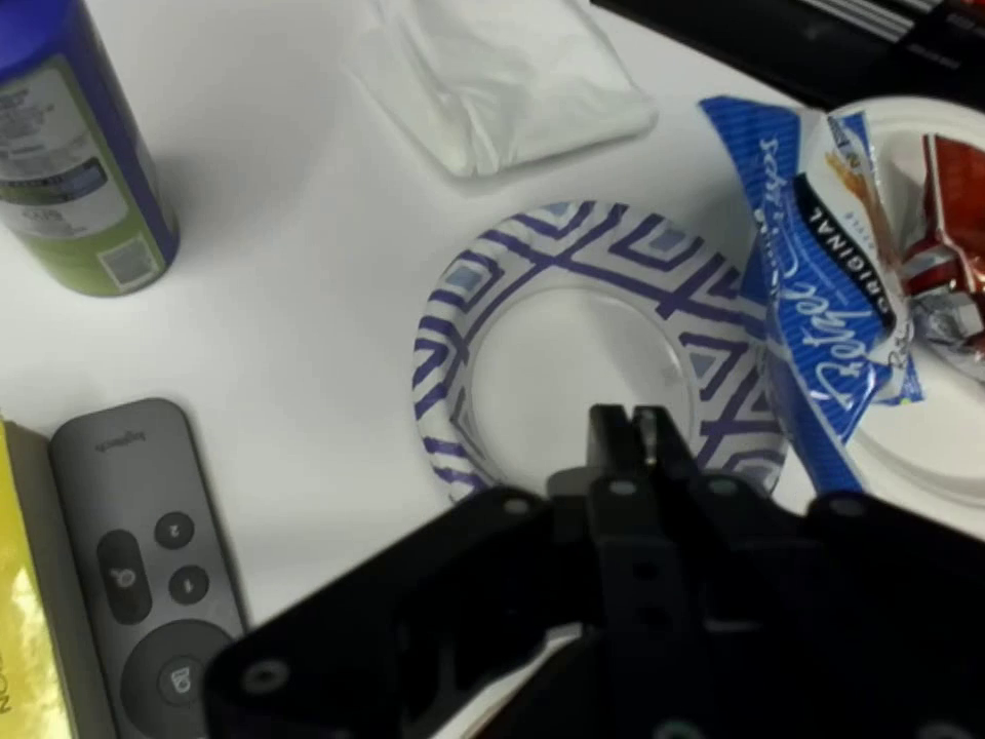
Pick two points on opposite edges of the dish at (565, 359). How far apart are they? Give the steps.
Actual size ≈ 14.0 cm
Edges: (415, 354), (748, 342)
Apparent size = √((748 - 415)² + (354 - 342)²) = 333 px
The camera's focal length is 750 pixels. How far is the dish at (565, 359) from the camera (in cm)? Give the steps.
Distance from the camera = focal length · actual size / apparent size = 750 · 14.0 / 333 = 31.5 cm
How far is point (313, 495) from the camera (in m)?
0.282
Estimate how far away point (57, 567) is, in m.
0.236
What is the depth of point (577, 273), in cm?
31.8
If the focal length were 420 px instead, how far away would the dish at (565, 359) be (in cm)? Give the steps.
Distance from the camera = focal length · actual size / apparent size = 420 · 14.0 / 333 = 17.7 cm
